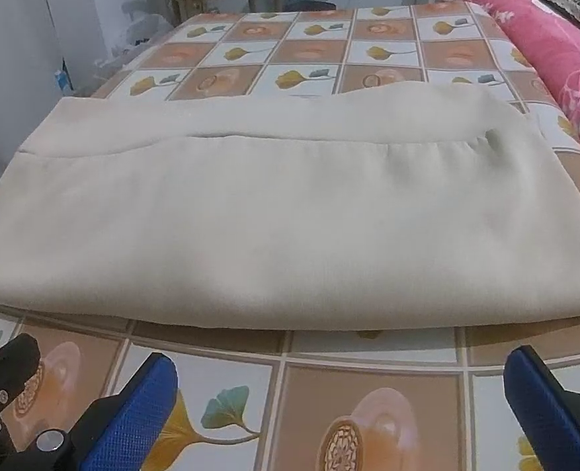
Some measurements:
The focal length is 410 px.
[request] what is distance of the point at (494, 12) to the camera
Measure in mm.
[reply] 571 mm.
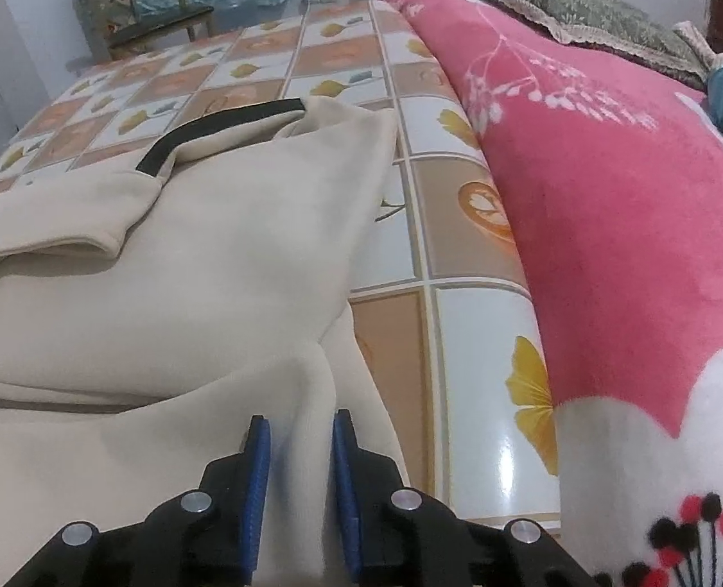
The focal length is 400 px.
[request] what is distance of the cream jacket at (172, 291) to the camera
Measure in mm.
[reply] 159 mm.
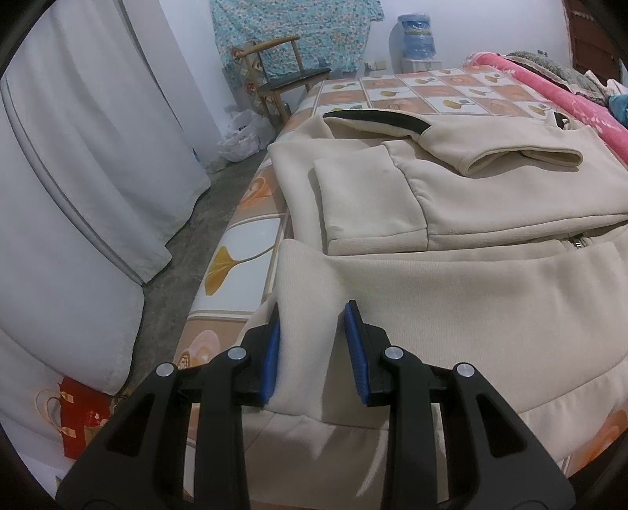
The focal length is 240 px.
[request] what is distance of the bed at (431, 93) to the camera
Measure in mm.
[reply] 350 mm.
